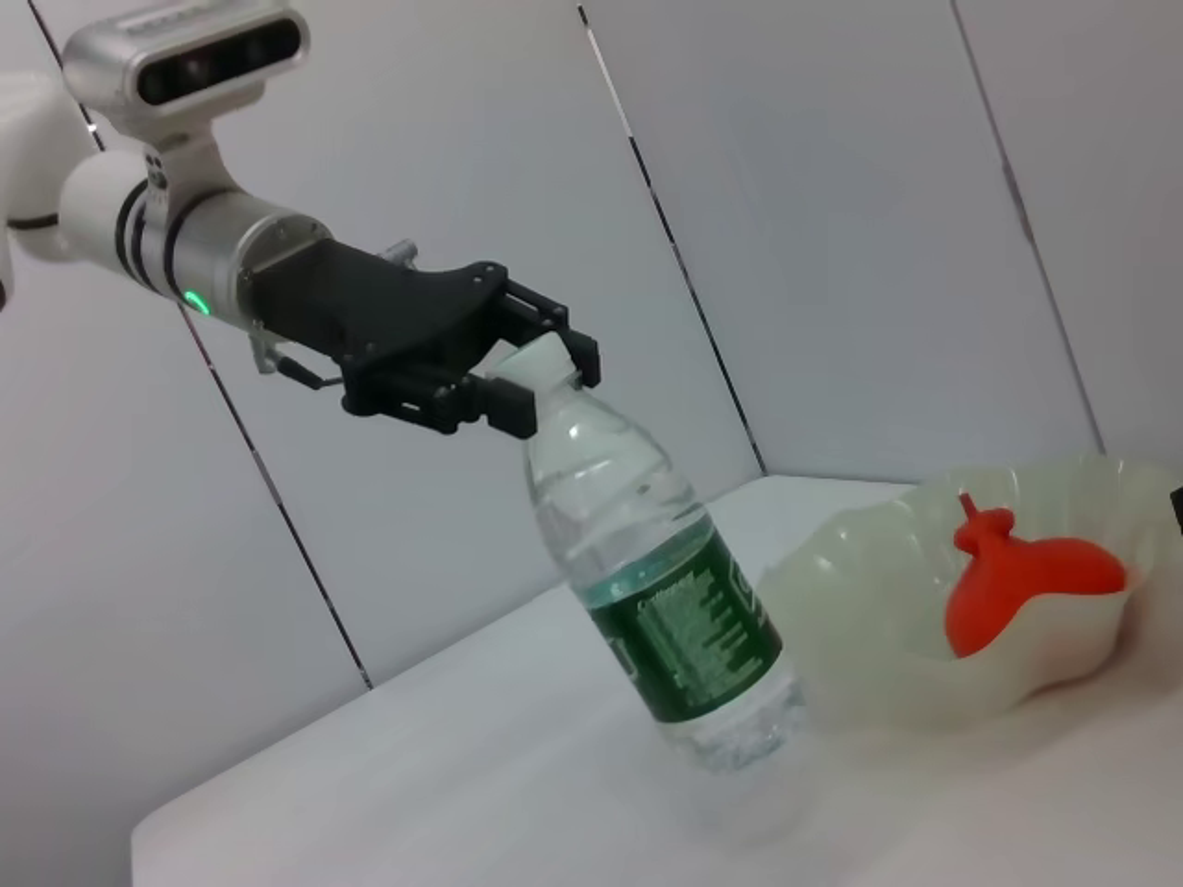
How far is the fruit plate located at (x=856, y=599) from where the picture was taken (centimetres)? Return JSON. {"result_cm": 61.8}
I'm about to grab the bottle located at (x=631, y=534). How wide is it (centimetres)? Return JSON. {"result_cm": 5.7}
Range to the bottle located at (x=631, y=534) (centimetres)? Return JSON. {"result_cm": 40.9}
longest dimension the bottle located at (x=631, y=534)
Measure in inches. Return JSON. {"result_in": 7.0}
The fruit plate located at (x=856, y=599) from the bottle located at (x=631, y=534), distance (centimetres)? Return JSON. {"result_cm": 25.2}
